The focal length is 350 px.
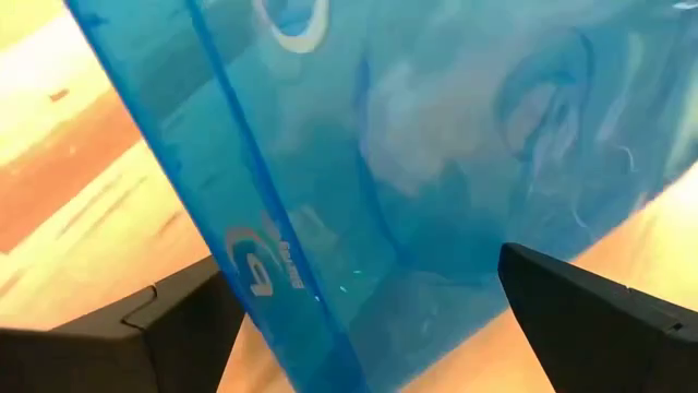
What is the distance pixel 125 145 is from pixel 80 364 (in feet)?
0.286

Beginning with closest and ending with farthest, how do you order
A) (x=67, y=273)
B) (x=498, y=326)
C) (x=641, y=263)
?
(x=67, y=273) → (x=498, y=326) → (x=641, y=263)

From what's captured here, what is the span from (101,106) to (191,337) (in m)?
0.086

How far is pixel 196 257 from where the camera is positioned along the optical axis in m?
0.114

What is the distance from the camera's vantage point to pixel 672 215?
18.0 cm

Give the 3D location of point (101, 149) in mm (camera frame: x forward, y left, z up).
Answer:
(111, 79, 16)

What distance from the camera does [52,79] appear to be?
0.110m

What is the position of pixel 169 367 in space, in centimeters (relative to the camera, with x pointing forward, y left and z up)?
(6.4, 3.4, -3.1)

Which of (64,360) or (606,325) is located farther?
(606,325)

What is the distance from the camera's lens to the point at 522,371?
0.142 metres

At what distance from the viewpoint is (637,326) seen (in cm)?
6.2

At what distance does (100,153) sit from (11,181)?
0.95 inches

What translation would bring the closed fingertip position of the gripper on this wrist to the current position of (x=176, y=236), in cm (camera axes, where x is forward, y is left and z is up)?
(0.4, 6.7, 0.7)

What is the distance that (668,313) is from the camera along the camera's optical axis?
6.4 centimetres

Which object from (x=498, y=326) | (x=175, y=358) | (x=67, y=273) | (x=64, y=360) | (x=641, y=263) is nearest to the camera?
(x=64, y=360)

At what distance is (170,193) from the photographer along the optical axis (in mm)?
115

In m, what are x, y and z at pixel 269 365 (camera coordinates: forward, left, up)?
(0.115, 0.027, -0.054)

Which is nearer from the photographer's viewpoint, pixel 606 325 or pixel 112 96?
pixel 606 325

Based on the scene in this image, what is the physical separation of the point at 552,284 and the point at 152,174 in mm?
120

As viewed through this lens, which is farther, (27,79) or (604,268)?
(604,268)

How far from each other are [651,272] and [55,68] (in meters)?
0.259

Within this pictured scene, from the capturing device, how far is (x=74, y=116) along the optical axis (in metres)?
0.110

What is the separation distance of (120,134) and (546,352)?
139 mm

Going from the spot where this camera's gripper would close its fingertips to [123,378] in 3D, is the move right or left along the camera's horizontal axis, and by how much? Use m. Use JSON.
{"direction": "left", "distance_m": 0.045}

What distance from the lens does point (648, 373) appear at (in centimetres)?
6.1

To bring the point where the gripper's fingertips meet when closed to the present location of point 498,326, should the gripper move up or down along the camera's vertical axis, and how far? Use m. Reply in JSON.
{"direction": "down", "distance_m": 0.032}

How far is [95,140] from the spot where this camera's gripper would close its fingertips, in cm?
9.9
